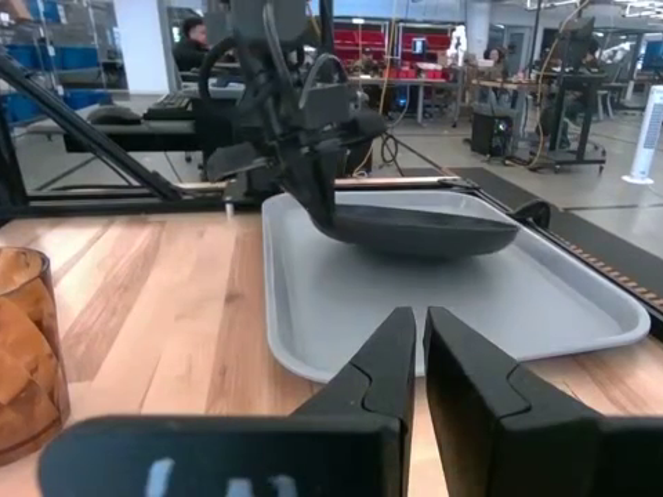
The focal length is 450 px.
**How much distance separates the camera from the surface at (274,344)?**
34.4 cm

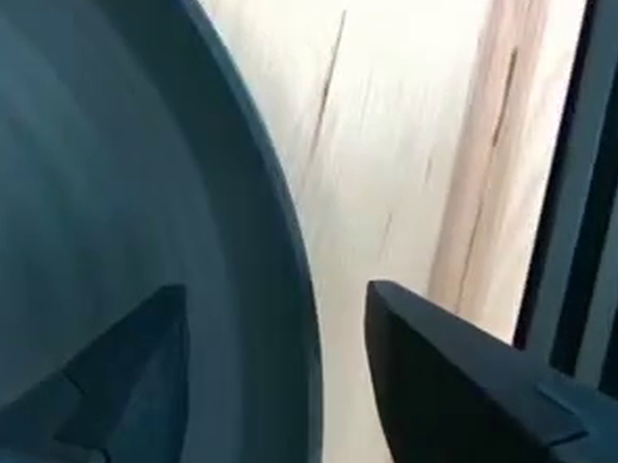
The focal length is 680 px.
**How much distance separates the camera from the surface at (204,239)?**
13.2 cm

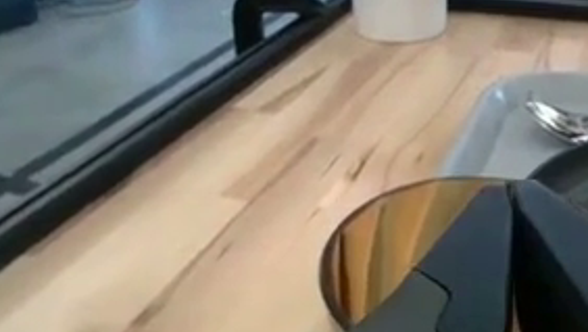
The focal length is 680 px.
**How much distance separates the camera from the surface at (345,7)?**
75.3 cm

